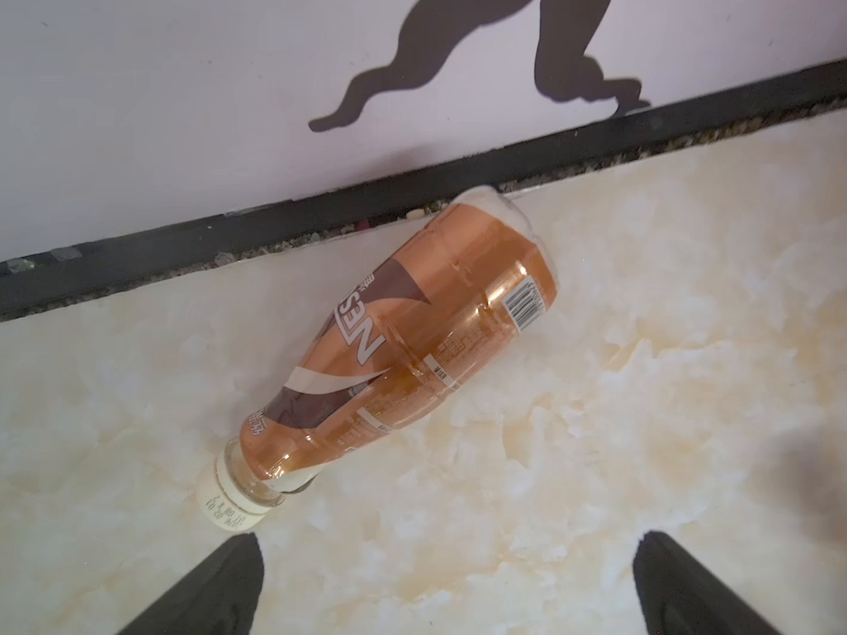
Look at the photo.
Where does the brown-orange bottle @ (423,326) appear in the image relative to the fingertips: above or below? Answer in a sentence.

The brown-orange bottle @ (423,326) appears above the fingertips in the image.

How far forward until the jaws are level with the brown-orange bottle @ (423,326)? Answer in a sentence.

Along the gripper's pointing direction, the brown-orange bottle lies ahead of the fingertips by 68 millimeters.

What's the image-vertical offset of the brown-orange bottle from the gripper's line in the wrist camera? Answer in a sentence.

Aligning the fingers with the brown-orange bottle, as seen in the wrist camera, takes a vertical move of 25 millimeters up.

